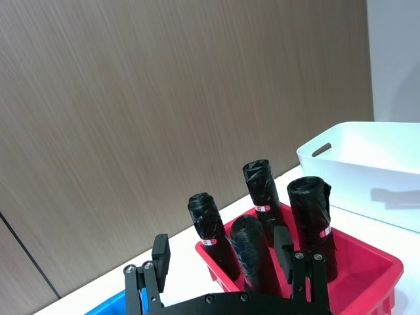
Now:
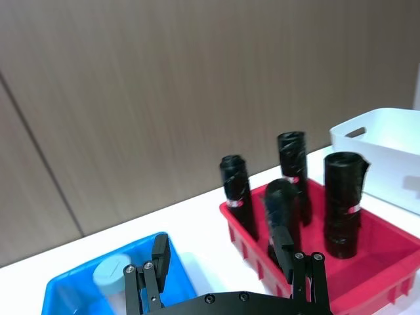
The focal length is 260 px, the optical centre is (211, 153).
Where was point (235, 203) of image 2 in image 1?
[210, 242]
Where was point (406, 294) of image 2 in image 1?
[389, 313]
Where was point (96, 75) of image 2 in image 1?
[56, 130]
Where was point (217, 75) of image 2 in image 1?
[179, 113]
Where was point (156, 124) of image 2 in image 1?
[124, 169]
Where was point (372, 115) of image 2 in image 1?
[334, 130]
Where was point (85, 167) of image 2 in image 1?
[54, 223]
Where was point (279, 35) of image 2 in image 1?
[234, 66]
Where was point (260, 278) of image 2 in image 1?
out of view
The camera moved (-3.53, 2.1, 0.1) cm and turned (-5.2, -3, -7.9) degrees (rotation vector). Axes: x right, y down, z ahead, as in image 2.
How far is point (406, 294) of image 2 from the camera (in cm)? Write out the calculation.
Match in image 1: (389, 313)
Lens distortion: small
Corrected for the turn = (389, 313) rotated by (5.2, 3, 7.9) degrees = (377, 310)
Shift in x = 377 − 406 = -29 px
Pixels from centre = 377 − 211 = 166 px
Depth = (focal length × move right − pixels from centre × move ahead) ÷ shift = (260 × (-3.53) − 166 × 0.1) ÷ (-29) = (-917.8 − 16.6) ÷ (-29) = -934.4 ÷ (-29) = 32.2 cm
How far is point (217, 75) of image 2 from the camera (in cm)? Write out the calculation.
Match in image 1: (179, 113)
Lens distortion: small
Corrected for the turn = (179, 113) rotated by (5.2, 3, 7.9) degrees = (200, 86)
Shift in x = 200 − 217 = -17 px
Pixels from centre = 200 − 211 = -11 px
Depth = (focal length × move right − pixels from centre × move ahead) ÷ shift = (260 × (-3.53) − (-11) × 0.1) ÷ (-17) = (-917.8 − (-1.1)) ÷ (-17) = -916.7 ÷ (-17) = 53.9 cm
